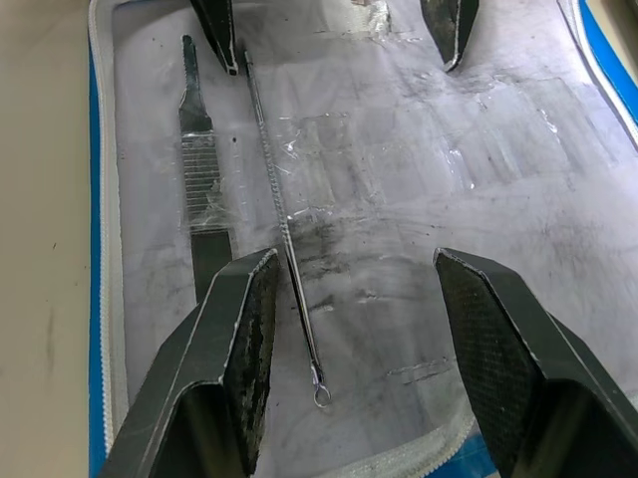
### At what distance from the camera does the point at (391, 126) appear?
Roughly 0.124 metres from the viewpoint.

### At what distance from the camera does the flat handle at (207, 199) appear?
Roughly 0.110 metres from the viewpoint.

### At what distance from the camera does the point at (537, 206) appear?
Roughly 0.117 metres from the viewpoint.

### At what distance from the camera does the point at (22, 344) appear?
Roughly 0.095 metres from the viewpoint.

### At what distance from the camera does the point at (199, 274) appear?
Roughly 0.102 metres from the viewpoint.

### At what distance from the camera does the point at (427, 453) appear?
Roughly 0.090 metres from the viewpoint.

